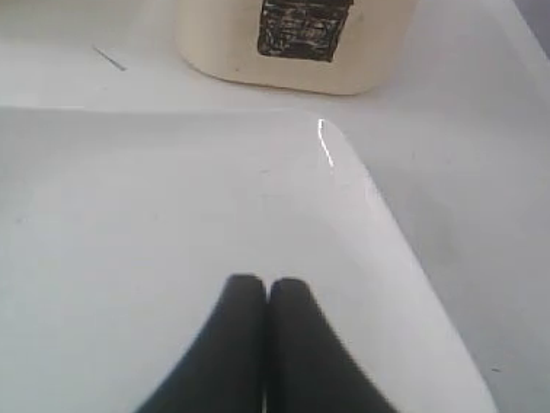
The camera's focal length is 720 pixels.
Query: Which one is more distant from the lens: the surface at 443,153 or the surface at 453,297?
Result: surface at 443,153
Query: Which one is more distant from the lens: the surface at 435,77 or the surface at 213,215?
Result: surface at 435,77
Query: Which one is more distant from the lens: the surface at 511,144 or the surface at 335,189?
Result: surface at 511,144
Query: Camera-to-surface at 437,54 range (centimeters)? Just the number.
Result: 57.9
